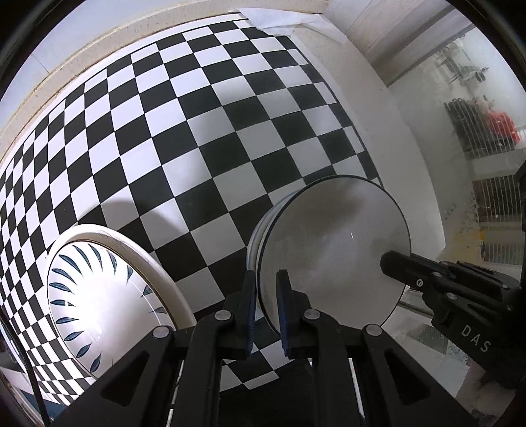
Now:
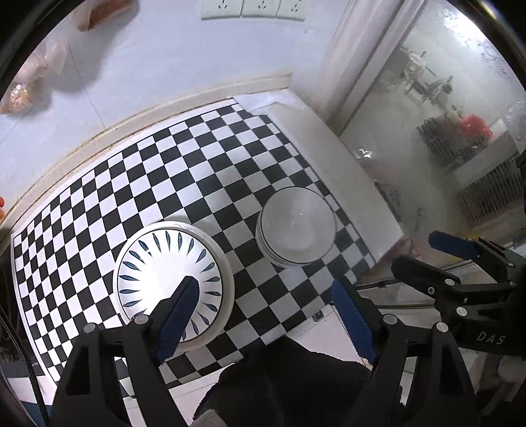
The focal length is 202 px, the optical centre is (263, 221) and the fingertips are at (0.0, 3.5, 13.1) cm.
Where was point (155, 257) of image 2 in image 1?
[87, 276]
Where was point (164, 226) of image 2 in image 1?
[87, 236]
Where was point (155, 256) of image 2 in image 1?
[86, 275]
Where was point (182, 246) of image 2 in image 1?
[119, 269]
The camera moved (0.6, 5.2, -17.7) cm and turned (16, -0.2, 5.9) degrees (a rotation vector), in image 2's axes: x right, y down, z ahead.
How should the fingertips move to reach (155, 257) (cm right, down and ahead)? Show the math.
In image 1: (87, 276)
Lens distortion: too large to triangulate
Depth by eye ≈ 31.7 cm
Right of the camera ≈ -19.1 cm
Down from the camera ≈ 6.3 cm
Offset = (right, down, depth) - fingertips = (-19.1, 6.3, 31.7) - (0.0, 3.5, 13.1) = (-19.1, 2.8, 18.6) cm
Between the fingers? no
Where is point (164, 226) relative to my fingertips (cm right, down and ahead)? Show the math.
In image 1: (87, 236)
Lens distortion: significant, but it mostly cancels in the depth
Corrected for the turn = (87, 236) rotated by (-16, 0.2, -5.9) degrees = (81, 315)
Shift in y = 315 - 226 = 89 px
Pixels from centre = 315 - 221 = 94 px
Depth = (focal length × move down - pixels from centre × move ahead) / shift = (202 × 5.2 - 94 × (-17.7)) / 89 = (1050.4 - (-1663.8)) / 89 = 2714.2 / 89 = 30.5 cm
Right of the camera ≈ -16.3 cm
Down from the camera ≈ 0.8 cm
Offset = (right, down, depth) - fingertips = (-16.3, 0.8, 30.5) - (0.0, 3.5, 13.1) = (-16.3, -2.7, 17.4) cm
Between the fingers? no
